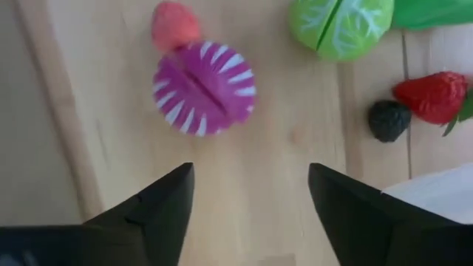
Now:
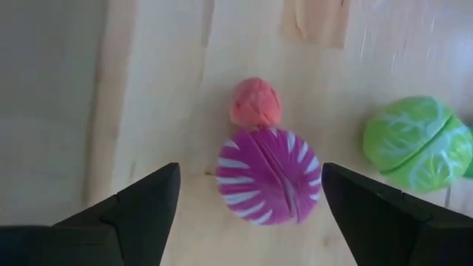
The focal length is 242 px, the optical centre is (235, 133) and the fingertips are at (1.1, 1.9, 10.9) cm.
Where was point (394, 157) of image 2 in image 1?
[315, 29]
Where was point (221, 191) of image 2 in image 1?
[162, 113]
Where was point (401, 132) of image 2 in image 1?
[311, 0]
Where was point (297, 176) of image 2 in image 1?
[213, 77]
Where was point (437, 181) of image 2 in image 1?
[361, 38]
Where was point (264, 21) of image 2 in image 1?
out of view
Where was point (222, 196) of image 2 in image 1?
[165, 117]
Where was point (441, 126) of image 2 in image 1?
out of view
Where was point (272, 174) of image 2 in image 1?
[186, 81]
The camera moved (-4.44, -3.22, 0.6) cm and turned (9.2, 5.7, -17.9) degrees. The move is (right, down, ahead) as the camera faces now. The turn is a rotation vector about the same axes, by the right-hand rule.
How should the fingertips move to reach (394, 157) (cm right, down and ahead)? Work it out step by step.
Same point in image 1: (315, 29)
Lens distortion: small
Without the rotation = (315, 29) rotated by (-9.2, -5.7, 17.9) degrees = (306, 98)
Shift in x = 306 - 394 = -88 px
Pixels from centre = 306 - 235 = 71 px
Depth = (focal length * move right - pixels from centre * move ahead) / shift = (242 * (-4.44) - 71 * 0.6) / (-88) = (-1074.48 - 42.6) / (-88) = -1117.08 / (-88) = 12.7 cm
Right of the camera = (x - centre x) * depth / focal length = (394 - 235) * 12.7 / 242 = 8.3 cm
Down from the camera = (y - centre y) * depth / focal length = (157 - 133) * 12.7 / 242 = 1.3 cm
From the fingertips = (right, down, depth) - fingertips = (8.3, 1.3, 12.7) - (1.1, 1.9, 10.9) = (7.2, -0.6, 1.8) cm
Between the fingers? no
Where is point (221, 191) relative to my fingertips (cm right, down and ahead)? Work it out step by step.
Same point in image 1: (162, 113)
Lens distortion: small
Without the rotation = (162, 113) rotated by (-9.2, -5.7, 17.9) degrees = (140, 125)
Shift in x = 140 - 221 = -81 px
Pixels from centre = 140 - 235 = -95 px
Depth = (focal length * move right - pixels from centre * move ahead) / shift = (242 * (-4.44) - (-95) * 0.6) / (-81) = (-1074.48 - (-57)) / (-81) = -1017.48 / (-81) = 12.6 cm
Right of the camera = (x - centre x) * depth / focal length = (221 - 235) * 12.6 / 242 = -0.7 cm
Down from the camera = (y - centre y) * depth / focal length = (191 - 133) * 12.6 / 242 = 3.0 cm
From the fingertips = (right, down, depth) - fingertips = (-0.7, 3.0, 12.6) - (1.1, 1.9, 10.9) = (-1.8, 1.1, 1.7) cm
Between the fingers? maybe
